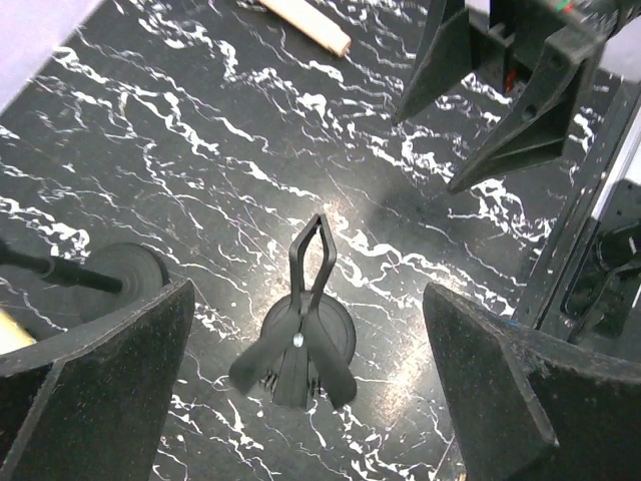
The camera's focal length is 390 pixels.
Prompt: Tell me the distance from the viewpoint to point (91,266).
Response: 18.1 inches.

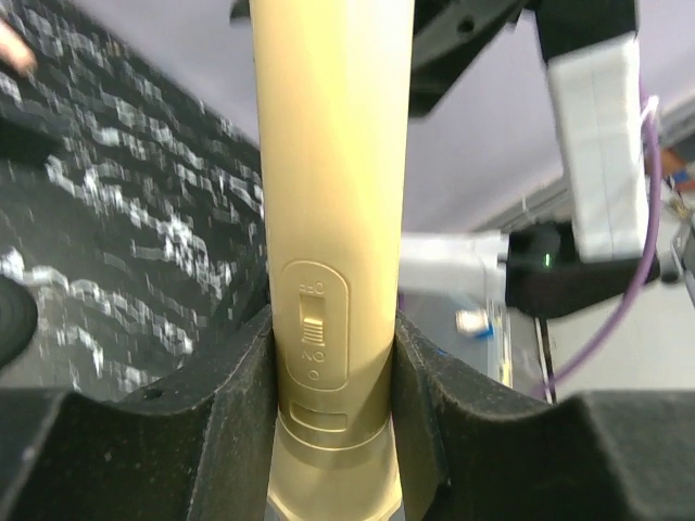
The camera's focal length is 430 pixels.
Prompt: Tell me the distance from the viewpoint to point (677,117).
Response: 22.5 inches.

